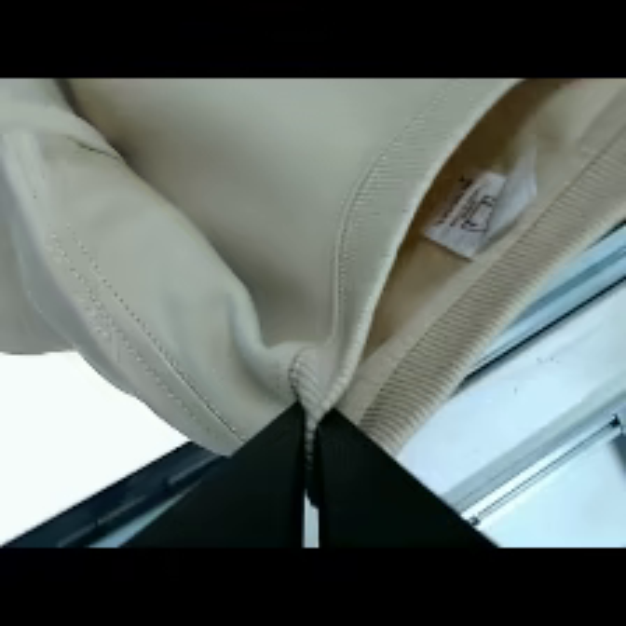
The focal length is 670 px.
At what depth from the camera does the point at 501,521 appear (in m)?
0.493

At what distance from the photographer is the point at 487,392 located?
0.496 metres

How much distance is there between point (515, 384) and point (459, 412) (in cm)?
4.9

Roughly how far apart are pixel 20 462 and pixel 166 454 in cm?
9.0

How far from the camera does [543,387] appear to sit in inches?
19.87

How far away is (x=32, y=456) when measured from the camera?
423mm

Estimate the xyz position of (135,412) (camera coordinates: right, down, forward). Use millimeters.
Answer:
(-102, 58, 437)

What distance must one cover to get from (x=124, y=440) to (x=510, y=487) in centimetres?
28.0

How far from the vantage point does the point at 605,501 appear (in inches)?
20.20

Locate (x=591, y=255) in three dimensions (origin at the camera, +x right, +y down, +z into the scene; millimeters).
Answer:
(230, -52, 518)

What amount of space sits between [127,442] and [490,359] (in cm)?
26.7

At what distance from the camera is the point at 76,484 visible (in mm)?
430

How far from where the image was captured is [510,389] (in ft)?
1.639

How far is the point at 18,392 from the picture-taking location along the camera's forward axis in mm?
419

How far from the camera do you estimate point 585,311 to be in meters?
0.515

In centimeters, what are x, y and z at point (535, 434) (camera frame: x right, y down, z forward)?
(18.2, 8.3, 50.3)

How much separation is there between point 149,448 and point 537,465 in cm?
28.5

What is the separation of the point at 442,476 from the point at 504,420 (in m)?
0.063
